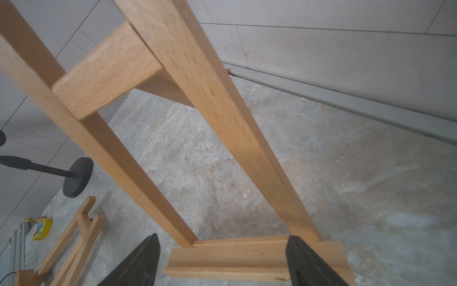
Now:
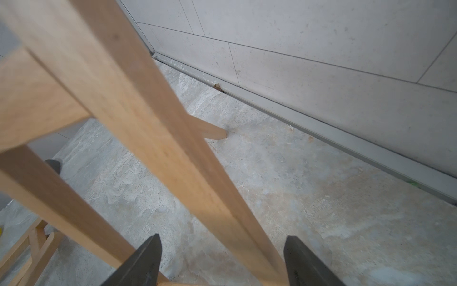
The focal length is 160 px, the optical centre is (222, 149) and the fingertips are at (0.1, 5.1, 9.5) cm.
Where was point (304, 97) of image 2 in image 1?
[313, 68]
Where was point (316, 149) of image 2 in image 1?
[329, 116]
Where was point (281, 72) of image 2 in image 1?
[290, 46]
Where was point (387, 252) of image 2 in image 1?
[403, 199]
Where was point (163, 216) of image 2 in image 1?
[189, 193]
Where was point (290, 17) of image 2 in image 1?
out of view
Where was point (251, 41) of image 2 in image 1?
[259, 20]
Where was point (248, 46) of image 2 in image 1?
[255, 25]
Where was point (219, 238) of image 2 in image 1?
[250, 173]
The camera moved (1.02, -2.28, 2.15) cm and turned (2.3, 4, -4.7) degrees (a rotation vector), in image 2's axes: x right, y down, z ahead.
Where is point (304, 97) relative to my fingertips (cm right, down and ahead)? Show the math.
In image 1: (313, 68)
Lens distortion: small, but non-square pixels can throw off triangulation
Depth by eye ≈ 23.9 cm
Right of the camera ≈ 12.2 cm
Down from the camera ≈ -7.2 cm
From the fingertips = (right, down, depth) - fingertips = (12.2, -7.2, 23.9) - (0.1, 5.1, 9.5) = (12.1, -12.3, 14.4) cm
Between the fingers? no
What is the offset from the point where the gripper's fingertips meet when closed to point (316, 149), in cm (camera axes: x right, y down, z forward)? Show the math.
In image 1: (329, 116)
Lens distortion: small, but non-square pixels can throw off triangulation
Depth by eye ≈ 21.8 cm
Right of the camera = (x - centre x) · depth / focal length = (316 - 222) · 21.8 / 160 = 12.8 cm
Down from the camera = (y - centre y) · depth / focal length = (149 - 149) · 21.8 / 160 = 0.0 cm
From the fingertips = (right, down, depth) - fingertips = (12.8, 0.0, 21.8) - (0.1, 5.1, 9.5) = (12.7, -5.1, 12.3) cm
Between the fingers? no
